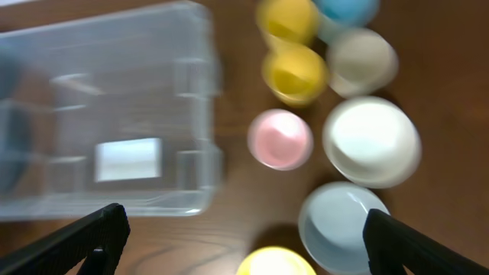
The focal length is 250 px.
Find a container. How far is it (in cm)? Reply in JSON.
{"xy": [114, 92], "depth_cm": 47.7}
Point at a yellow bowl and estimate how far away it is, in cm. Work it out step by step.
Pixel: (273, 260)
Endpoints: (244, 260), (306, 260)
Size in pixels = 306 − 244 = 62 px
Physical size ≈ 9.5 cm
Distance = focal length × physical size / size in pixels = 250 × 9.5 / 62 = 38.3 cm
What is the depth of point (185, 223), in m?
0.421
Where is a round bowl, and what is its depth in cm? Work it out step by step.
Pixel: (370, 137)
Endpoints: (341, 173), (402, 112)
Size in pixels = √((402 − 341)² + (173 − 112)²) = 86 px
Physical size ≈ 11.8 cm
Distance = focal length × physical size / size in pixels = 250 × 11.8 / 86 = 34.3 cm
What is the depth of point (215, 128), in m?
0.432
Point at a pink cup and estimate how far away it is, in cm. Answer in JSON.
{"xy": [279, 133], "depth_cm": 40.7}
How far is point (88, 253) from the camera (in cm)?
7.5
